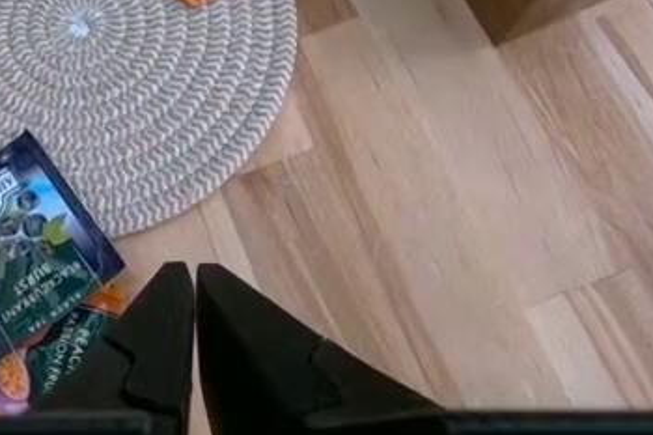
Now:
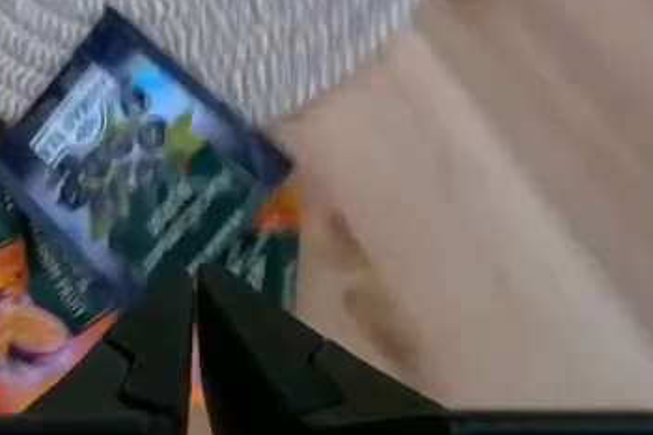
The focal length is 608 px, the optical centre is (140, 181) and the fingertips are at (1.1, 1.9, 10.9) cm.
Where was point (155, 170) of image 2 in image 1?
[29, 250]
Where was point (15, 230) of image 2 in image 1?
out of view
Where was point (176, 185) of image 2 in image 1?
[41, 264]
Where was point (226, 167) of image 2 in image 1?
[79, 258]
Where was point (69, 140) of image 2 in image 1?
out of view
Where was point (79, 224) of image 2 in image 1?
out of view
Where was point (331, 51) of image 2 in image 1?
[166, 198]
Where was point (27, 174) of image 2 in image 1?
out of view
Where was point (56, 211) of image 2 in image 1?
out of view
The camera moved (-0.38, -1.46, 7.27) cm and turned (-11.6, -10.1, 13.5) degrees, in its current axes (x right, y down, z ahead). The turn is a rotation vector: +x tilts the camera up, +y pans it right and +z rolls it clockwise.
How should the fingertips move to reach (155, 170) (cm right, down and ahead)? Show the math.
In image 1: (29, 250)
Lens distortion: small
With the camera's turn undone = (29, 250) rotated by (11.6, 10.1, -13.5) degrees = (141, 138)
Parallax in y = 138 - 170 = -32 px
Pixels from centre = 138 - 181 = -43 px
Depth = (focal length * move down - pixels from centre * move ahead) / parallax = (608 * (-1.46) - (-43) * 7.27) / (-32) = (-887.68 - (-312.61)) / (-32) = -575.07 / (-32) = 18.0 cm
Right of the camera = (x - centre x) * depth / focal length = (155 - 140) * 18.0 / 608 = 0.4 cm
Down from the camera = (y - centre y) * depth / focal length = (170 - 181) * 18.0 / 608 = -0.3 cm
From the fingertips = (right, down, depth) - fingertips = (0.4, -0.3, 18.0) - (1.1, 1.9, 10.9) = (-0.7, -2.2, 7.1) cm
Would closing now pinch that exact spot? no
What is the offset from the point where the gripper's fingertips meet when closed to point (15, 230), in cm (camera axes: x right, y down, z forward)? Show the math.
In image 1: out of view, so can't triangulate
Estimated depth: about 19.4 cm
Right of the camera = (x - centre x) * depth / focal length = (15 - 140) * 19.4 / 608 = -4.0 cm
Down from the camera = (y - centre y) * depth / focal length = (230 - 181) * 19.4 / 608 = 1.6 cm
From the fingertips = (right, down, depth) - fingertips = (-4.0, 1.6, 19.4) - (1.1, 1.9, 10.9) = (-5.1, -0.3, 8.5) cm
Would closing now pinch that exact spot? no
